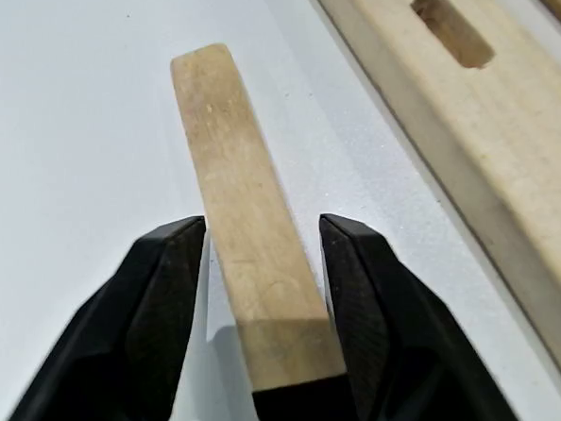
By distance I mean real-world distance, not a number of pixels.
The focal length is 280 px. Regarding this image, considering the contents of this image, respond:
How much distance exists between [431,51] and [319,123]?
4.7cm

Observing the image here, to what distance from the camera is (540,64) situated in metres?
0.097

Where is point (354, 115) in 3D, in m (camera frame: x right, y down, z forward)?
(0.032, -0.041, 0.125)

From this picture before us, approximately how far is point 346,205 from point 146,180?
0.278ft

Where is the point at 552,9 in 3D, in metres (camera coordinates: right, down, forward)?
(0.129, -0.095, 0.133)

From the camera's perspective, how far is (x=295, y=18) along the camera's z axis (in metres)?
0.145

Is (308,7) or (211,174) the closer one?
(211,174)

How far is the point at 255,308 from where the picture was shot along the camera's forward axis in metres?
0.084

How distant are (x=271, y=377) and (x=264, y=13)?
0.162 m

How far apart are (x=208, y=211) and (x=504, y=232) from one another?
3.69 inches

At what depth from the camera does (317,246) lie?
109 millimetres

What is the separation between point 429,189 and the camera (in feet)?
0.362

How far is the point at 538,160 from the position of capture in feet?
0.277

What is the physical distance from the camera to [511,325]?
0.092 metres

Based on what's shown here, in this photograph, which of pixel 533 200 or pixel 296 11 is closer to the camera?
pixel 533 200

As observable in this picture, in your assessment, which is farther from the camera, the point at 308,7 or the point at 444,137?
the point at 308,7

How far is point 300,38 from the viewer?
0.463ft

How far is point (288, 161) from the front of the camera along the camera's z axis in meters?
0.121

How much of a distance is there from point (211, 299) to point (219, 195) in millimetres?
40

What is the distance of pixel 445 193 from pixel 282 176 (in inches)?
2.49

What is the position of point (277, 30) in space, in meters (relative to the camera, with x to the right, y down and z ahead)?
(-0.002, -0.089, 0.144)
